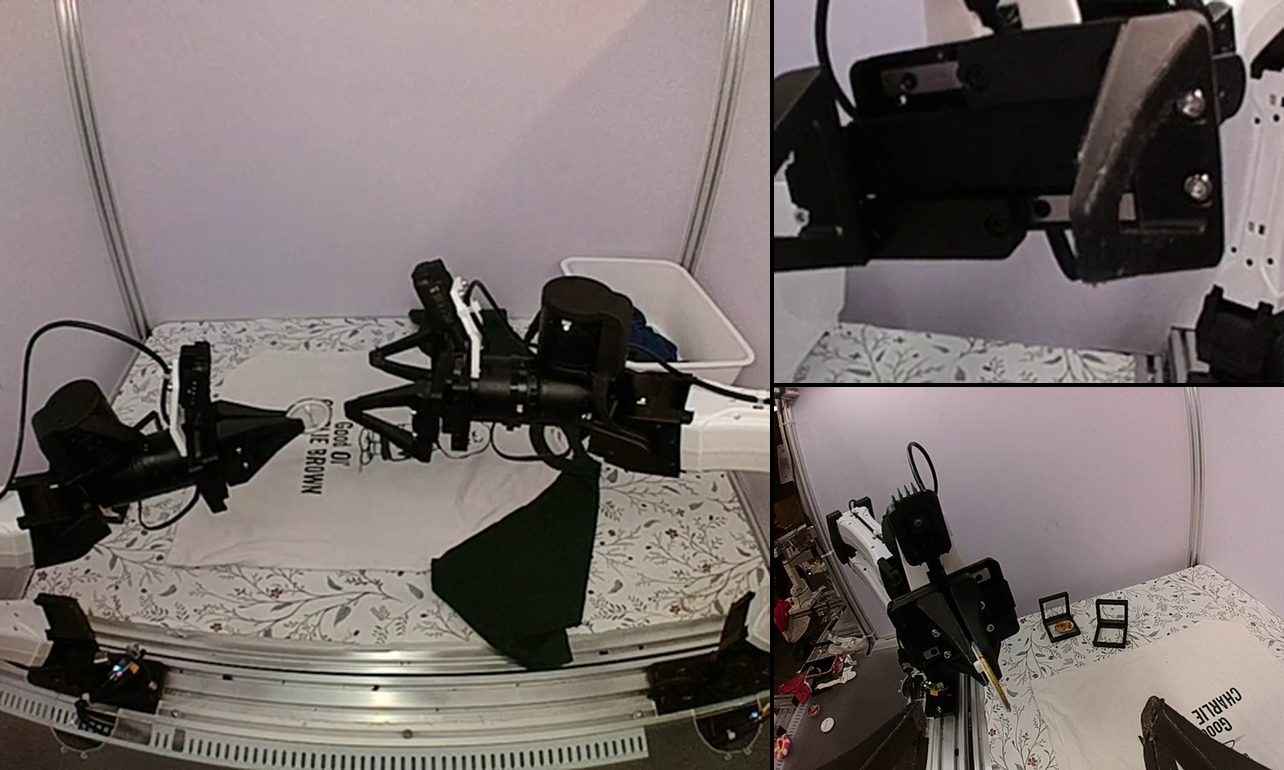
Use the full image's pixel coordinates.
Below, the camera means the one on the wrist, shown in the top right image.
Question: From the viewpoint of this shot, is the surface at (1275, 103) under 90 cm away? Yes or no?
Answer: yes

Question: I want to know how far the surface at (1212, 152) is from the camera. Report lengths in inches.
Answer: roughly 6.6 in

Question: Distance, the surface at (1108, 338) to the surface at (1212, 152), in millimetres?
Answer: roughly 709 mm

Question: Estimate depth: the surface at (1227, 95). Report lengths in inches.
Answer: roughly 12.2 in

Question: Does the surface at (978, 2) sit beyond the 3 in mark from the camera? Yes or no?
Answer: yes

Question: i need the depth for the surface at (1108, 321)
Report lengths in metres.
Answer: roughly 0.839 m

